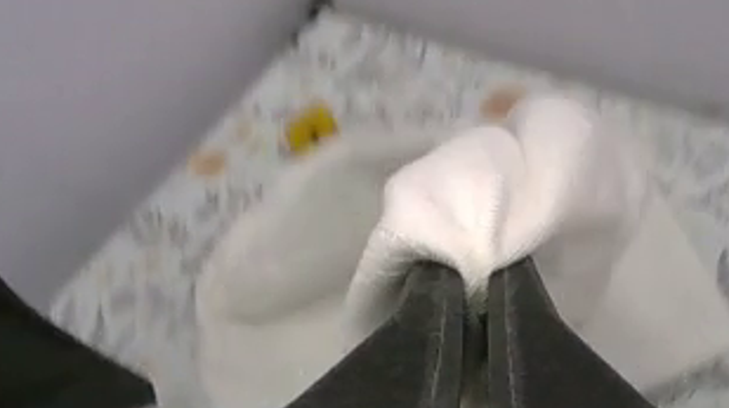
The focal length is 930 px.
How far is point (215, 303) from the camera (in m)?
0.672
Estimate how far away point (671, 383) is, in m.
0.545
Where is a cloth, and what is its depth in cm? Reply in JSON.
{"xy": [548, 185], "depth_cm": 14.9}
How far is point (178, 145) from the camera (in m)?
0.821
